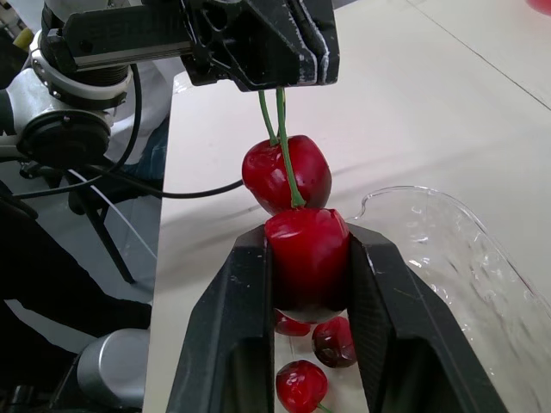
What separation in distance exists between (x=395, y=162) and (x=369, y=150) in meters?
0.03

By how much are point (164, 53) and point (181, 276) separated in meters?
0.21

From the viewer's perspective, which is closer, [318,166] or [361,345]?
[361,345]

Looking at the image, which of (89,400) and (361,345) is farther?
(89,400)

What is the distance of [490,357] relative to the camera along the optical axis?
0.19 m

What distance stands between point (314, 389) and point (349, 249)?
0.15 metres

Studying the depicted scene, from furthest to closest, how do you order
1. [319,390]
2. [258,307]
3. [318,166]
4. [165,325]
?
[165,325]
[319,390]
[318,166]
[258,307]

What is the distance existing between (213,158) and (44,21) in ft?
0.74

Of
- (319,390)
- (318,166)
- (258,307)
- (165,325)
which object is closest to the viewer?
(258,307)

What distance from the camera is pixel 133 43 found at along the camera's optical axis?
14.9 centimetres

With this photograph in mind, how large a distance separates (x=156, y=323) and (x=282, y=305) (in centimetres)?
24.6

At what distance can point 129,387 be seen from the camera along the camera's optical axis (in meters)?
0.37

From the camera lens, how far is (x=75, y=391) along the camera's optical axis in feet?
1.19

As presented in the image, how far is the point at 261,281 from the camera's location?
6.6 cm

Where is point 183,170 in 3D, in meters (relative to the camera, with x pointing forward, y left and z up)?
(0.414, 0.114, 0.046)

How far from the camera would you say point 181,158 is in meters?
0.43

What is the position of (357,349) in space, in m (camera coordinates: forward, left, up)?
(0.077, -0.018, -0.032)

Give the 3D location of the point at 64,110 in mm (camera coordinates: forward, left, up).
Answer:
(238, 152, 70)

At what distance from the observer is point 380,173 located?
309 mm

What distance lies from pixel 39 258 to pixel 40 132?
2.283 feet

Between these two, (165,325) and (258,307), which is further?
(165,325)

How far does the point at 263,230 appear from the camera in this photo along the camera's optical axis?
87 millimetres

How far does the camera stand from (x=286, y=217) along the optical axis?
8.5 cm
